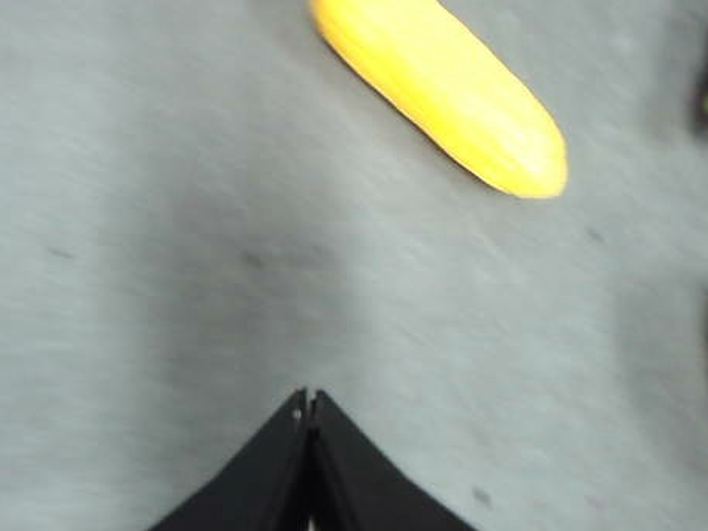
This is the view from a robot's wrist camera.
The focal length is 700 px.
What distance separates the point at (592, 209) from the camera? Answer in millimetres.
Roughly 315 millimetres
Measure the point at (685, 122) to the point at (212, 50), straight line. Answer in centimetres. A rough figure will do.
Roughly 22 centimetres
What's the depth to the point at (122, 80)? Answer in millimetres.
Roughly 299 millimetres
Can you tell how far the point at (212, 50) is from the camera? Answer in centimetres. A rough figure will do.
Roughly 31 centimetres
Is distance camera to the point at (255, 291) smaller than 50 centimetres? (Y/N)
Y
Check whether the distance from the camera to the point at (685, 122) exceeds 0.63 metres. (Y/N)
N
